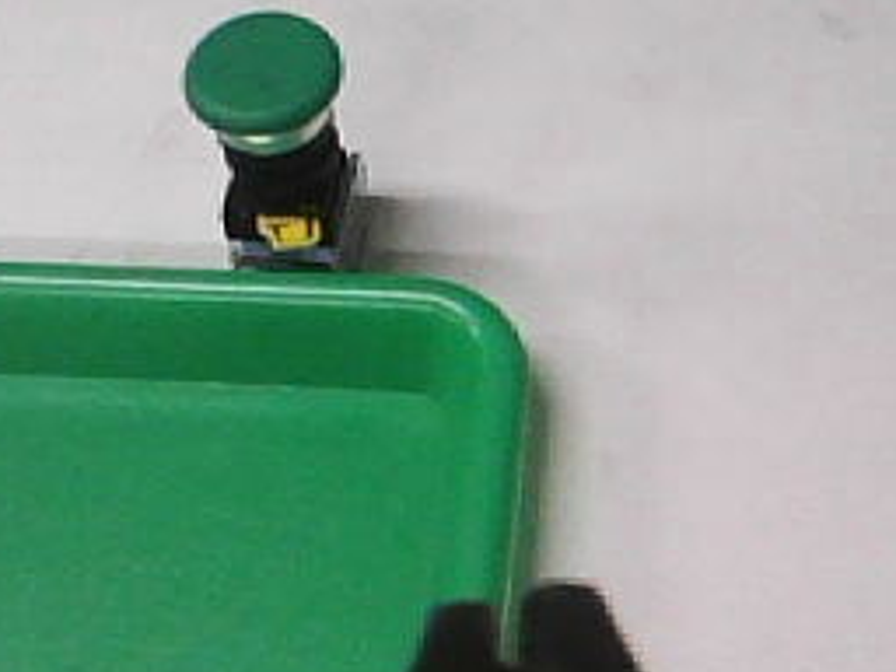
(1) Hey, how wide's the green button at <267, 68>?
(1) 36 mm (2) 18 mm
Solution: 1
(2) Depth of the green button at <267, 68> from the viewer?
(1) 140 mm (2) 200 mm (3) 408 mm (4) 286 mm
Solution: 3
